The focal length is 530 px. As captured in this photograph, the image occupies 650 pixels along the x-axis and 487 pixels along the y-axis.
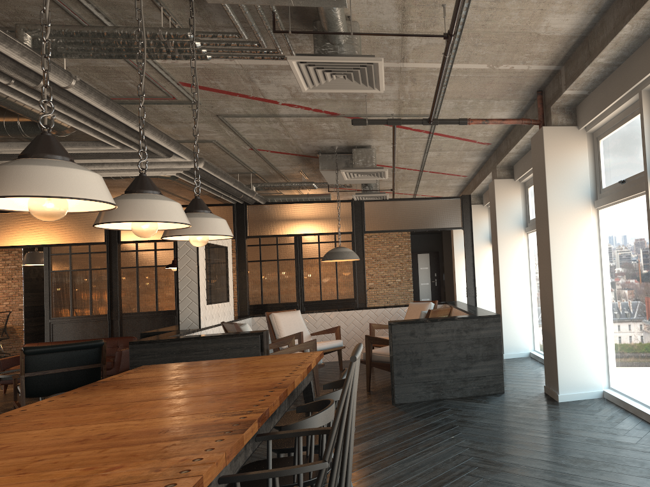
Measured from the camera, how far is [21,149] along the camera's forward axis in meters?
6.26

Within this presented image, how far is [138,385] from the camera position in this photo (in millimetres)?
3190

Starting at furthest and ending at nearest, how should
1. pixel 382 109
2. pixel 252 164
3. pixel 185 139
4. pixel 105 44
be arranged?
pixel 252 164 > pixel 185 139 > pixel 382 109 > pixel 105 44

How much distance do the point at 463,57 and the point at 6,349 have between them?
47.0 ft

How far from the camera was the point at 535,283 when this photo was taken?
7.22 metres

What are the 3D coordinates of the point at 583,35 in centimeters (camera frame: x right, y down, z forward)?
(196, -165, 381)

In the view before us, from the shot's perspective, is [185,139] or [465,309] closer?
[465,309]

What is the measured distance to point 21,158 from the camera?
196cm

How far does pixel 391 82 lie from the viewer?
5021 millimetres

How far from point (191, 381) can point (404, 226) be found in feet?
22.8

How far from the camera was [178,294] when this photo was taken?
22.7 ft

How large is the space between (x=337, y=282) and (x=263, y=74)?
6.26 m

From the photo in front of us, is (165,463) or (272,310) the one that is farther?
(272,310)

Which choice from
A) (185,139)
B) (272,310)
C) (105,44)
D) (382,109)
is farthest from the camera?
(272,310)

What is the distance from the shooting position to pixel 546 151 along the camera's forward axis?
15.7 feet

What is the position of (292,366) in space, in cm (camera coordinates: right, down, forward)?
(-17, 72, 328)

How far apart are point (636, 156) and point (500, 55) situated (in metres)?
1.44

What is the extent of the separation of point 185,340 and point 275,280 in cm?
529

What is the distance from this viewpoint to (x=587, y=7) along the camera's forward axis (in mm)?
3403

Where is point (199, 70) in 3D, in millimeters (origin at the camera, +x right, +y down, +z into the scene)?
(-989, -1445, 4995)

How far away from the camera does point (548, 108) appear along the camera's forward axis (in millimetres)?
4912

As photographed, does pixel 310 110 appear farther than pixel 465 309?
No

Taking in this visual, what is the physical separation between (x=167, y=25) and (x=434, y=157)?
470 centimetres
